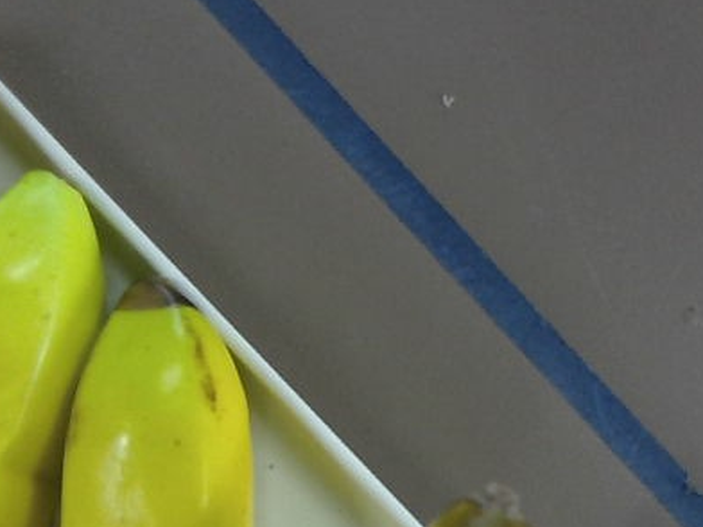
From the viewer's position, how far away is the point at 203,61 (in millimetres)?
200

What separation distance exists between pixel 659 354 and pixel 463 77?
8.2 centimetres

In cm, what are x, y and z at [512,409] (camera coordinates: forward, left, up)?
(19.3, -3.8, -3.4)

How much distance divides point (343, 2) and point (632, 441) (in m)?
0.13

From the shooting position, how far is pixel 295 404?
7.25 inches

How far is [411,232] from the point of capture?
0.20 meters

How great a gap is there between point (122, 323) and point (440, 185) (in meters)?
0.08

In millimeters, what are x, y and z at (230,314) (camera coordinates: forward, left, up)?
(193, 28, -12)

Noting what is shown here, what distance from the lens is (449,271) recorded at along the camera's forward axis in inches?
7.76

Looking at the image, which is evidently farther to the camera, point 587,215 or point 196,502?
point 587,215

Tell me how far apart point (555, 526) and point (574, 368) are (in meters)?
0.04

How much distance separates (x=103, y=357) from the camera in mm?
166

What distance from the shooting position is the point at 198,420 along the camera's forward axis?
16.2cm

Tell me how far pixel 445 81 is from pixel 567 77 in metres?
0.03

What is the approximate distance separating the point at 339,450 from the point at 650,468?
0.07 metres

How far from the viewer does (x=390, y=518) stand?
0.18 m

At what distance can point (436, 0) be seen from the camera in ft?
0.68

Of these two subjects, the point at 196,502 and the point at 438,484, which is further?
the point at 438,484

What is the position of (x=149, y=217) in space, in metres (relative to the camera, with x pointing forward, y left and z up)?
(0.194, 0.046, 0.010)

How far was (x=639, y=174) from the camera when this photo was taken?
203 mm
